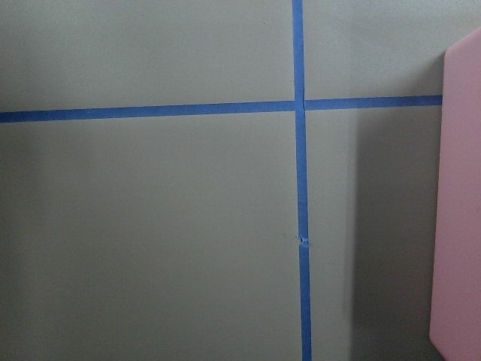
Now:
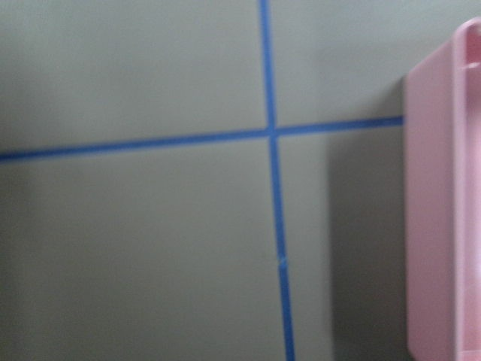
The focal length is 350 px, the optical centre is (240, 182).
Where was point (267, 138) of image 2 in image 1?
[293, 111]
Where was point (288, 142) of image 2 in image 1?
[317, 116]
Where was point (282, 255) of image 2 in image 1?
[303, 235]
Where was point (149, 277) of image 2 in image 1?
[163, 252]
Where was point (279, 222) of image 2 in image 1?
[302, 201]
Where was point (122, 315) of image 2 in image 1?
[133, 290]
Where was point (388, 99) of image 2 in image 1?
[426, 75]
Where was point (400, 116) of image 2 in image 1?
[439, 95]
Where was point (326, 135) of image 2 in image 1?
[358, 111]
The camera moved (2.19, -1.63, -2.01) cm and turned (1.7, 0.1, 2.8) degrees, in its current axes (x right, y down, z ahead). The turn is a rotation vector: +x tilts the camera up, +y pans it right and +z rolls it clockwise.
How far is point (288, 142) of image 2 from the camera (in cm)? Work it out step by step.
Same point in image 1: (317, 116)
Lens distortion: small
Corrected for the turn = (317, 116) rotated by (-1.7, -0.1, -2.8) degrees = (313, 123)
Disparity in x = 313 - 288 = 25 px
Pixels from centre = 313 - 240 = 73 px
Depth = (focal length * move right - pixels from centre * move ahead) / disparity = (350 * 2.19 - 73 * (-2.01)) / 25 = (766.5 - (-146.73)) / 25 = 913.23 / 25 = 36.5 cm
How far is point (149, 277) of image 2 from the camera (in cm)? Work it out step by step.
Same point in image 1: (163, 252)
Lens distortion: small
Corrected for the turn = (163, 252) rotated by (-1.7, -0.1, -2.8) degrees = (166, 267)
Disparity in x = 166 - 149 = 17 px
Pixels from centre = 166 - 240 = -74 px
Depth = (focal length * move right - pixels from centre * move ahead) / disparity = (350 * 2.19 - (-74) * (-2.01)) / 17 = (766.5 - 148.74) / 17 = 617.76 / 17 = 36.3 cm
